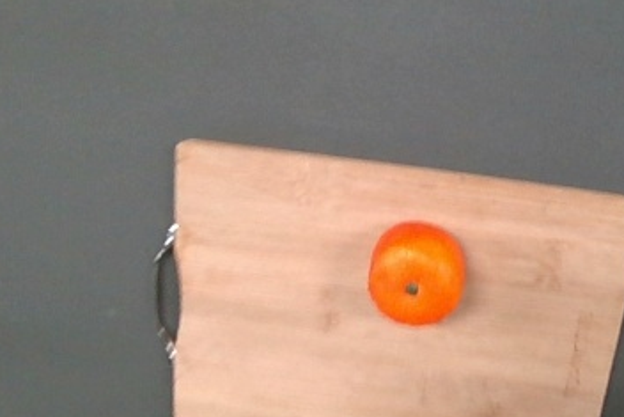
Does a 2 inches opening suffice to grasp the orange @ x=419, y=258 across its width?
(A) Yes
(B) No
B
please estimate depth for the wooden cutting board @ x=289, y=368
(A) 20.9 inches
(B) 14.0 inches
A
Depth to the orange @ x=419, y=258, please.
(A) 17.3 inches
(B) 9.4 inches
A
